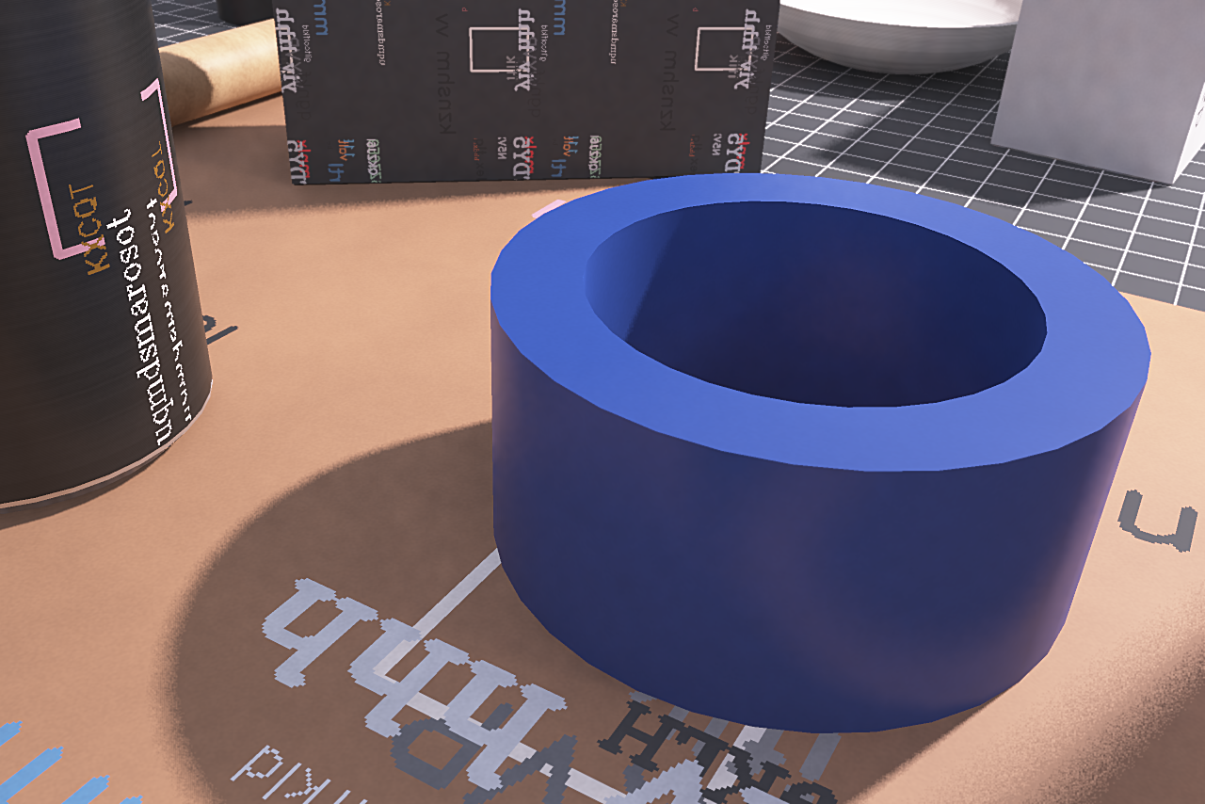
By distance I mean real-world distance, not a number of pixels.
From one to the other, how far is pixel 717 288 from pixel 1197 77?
0.22 meters

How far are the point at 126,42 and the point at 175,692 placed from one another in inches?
4.15

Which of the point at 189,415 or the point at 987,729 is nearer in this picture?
the point at 987,729

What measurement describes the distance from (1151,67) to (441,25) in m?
0.23

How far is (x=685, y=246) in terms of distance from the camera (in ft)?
0.73

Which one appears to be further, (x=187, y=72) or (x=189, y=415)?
(x=187, y=72)

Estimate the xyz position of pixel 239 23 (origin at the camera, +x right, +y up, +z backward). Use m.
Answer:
(-0.161, 0.168, -0.506)

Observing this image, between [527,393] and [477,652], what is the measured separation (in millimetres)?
44

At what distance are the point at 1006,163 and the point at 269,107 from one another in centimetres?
26.1

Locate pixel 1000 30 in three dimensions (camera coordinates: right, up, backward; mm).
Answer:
(155, 145, -444)

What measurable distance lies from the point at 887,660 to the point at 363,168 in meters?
0.24

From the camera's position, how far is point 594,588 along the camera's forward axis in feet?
0.56

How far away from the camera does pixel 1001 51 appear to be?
463 millimetres

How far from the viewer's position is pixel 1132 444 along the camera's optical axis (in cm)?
24.2

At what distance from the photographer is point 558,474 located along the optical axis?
16.9 centimetres

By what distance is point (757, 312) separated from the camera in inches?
9.26

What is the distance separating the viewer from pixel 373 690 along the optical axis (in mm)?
174

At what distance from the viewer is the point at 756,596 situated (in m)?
0.16

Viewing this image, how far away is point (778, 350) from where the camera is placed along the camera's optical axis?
240mm

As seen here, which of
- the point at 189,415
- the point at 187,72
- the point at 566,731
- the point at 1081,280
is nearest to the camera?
the point at 566,731

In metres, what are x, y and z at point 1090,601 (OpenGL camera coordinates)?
(0.085, -0.035, -0.198)

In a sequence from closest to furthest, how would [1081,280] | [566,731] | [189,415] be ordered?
[566,731], [1081,280], [189,415]
